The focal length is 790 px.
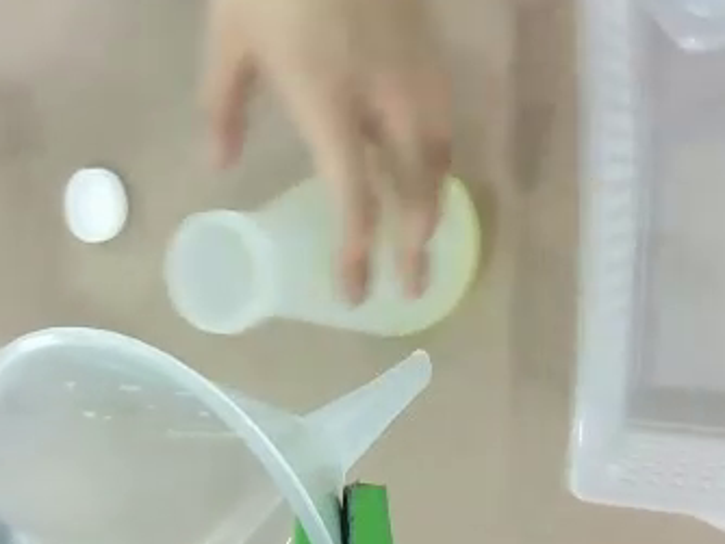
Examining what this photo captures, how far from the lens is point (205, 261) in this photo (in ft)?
0.973

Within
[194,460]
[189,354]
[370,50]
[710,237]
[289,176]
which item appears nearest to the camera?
[194,460]

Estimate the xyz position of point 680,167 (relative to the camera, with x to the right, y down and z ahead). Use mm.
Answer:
(158, -53, 366)

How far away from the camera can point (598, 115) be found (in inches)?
12.22

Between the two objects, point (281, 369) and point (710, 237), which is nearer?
point (710, 237)

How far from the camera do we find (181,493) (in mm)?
166

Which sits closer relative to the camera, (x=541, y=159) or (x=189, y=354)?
(x=541, y=159)

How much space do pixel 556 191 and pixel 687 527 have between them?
0.630ft

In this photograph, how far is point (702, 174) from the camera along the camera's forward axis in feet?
1.188

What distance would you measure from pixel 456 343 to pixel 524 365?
0.132ft

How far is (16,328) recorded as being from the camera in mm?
609

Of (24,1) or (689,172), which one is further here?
(24,1)

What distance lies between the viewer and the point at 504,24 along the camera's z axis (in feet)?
1.307

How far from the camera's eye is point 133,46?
0.514m

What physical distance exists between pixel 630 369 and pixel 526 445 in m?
0.074

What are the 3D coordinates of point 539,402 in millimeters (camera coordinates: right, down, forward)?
(96, 69, 414)

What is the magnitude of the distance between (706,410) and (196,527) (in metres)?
0.298

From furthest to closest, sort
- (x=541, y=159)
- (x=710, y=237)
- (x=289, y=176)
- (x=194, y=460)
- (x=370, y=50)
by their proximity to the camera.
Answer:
(x=289, y=176) → (x=541, y=159) → (x=710, y=237) → (x=370, y=50) → (x=194, y=460)

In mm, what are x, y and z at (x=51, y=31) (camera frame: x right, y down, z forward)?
(-235, -188, 550)

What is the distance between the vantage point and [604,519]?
40.2 cm

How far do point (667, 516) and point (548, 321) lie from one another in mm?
125

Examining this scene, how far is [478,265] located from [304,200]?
0.130m

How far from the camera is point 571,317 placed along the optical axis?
1.315 ft
